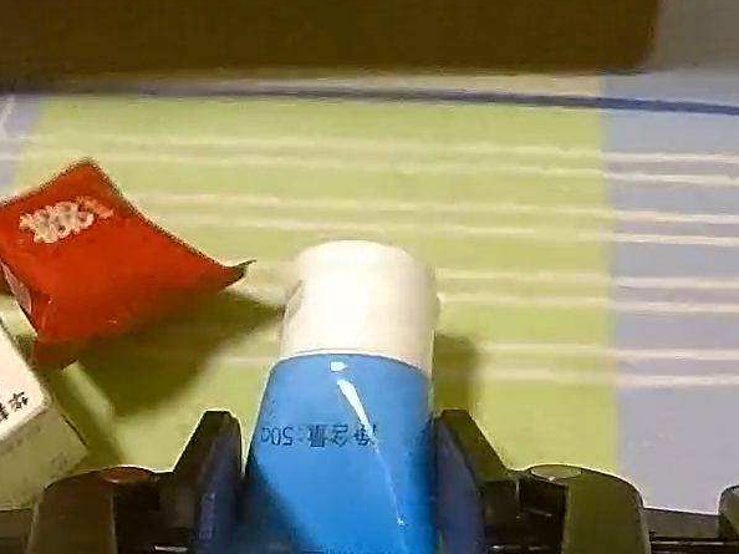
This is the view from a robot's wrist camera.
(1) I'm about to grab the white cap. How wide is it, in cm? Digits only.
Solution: 2.4
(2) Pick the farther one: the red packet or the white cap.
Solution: red packet
